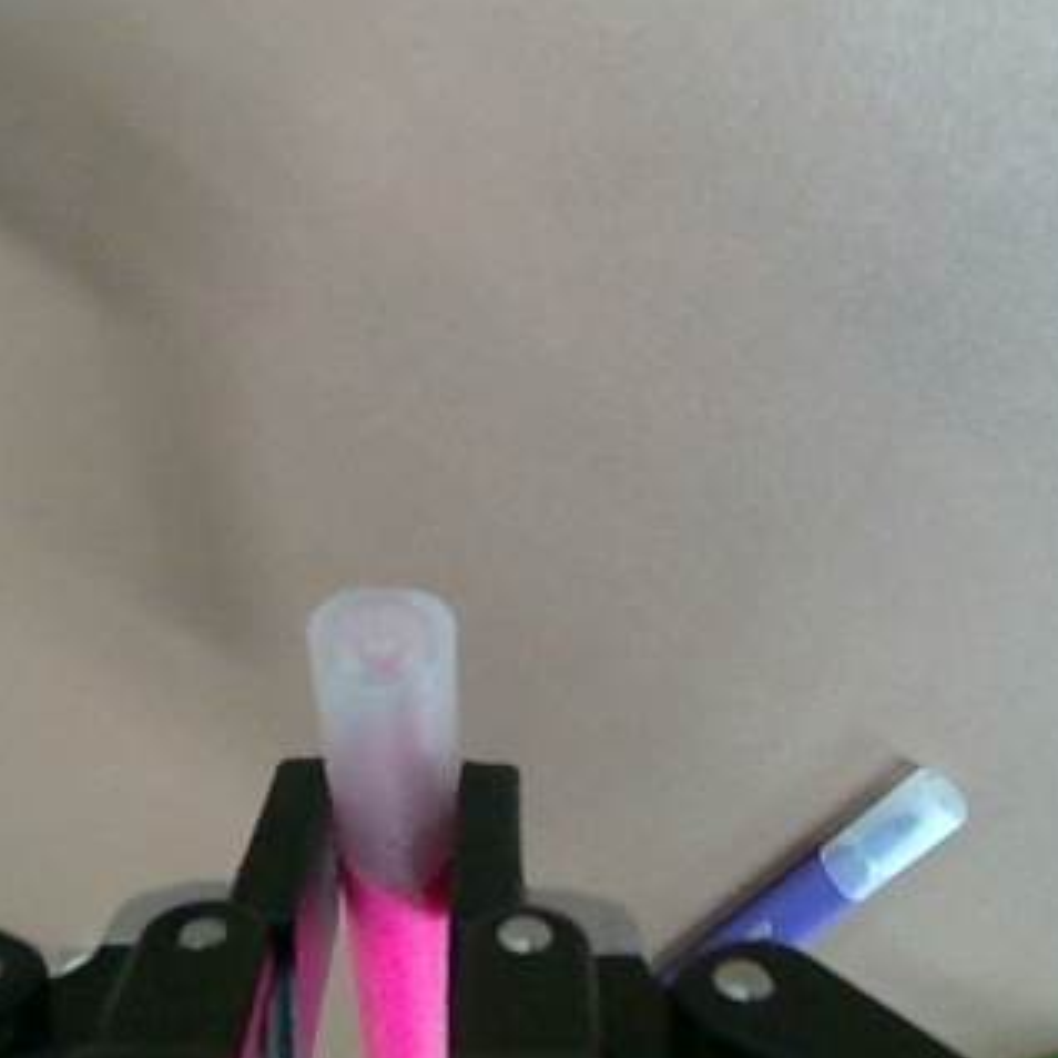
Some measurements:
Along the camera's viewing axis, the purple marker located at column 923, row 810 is 30.7 cm out.
